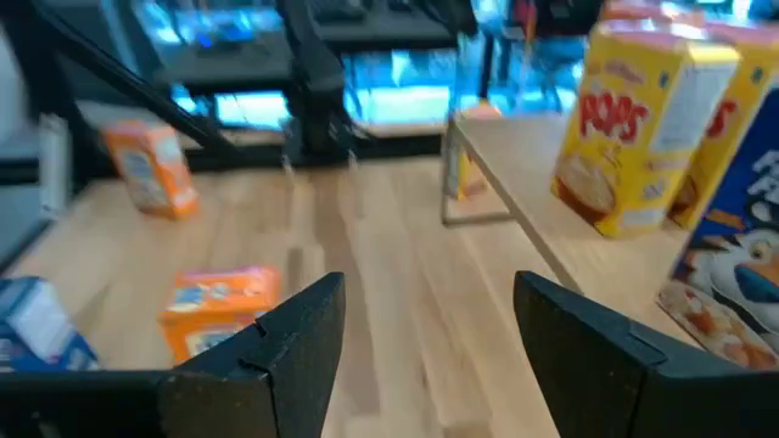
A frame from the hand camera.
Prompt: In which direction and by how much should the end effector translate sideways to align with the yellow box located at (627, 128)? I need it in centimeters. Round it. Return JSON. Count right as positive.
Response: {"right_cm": 13}

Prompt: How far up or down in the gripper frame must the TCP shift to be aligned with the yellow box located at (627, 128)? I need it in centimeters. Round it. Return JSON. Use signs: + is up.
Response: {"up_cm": 2}

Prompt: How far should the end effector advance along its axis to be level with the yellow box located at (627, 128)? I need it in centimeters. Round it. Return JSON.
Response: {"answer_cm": 15}

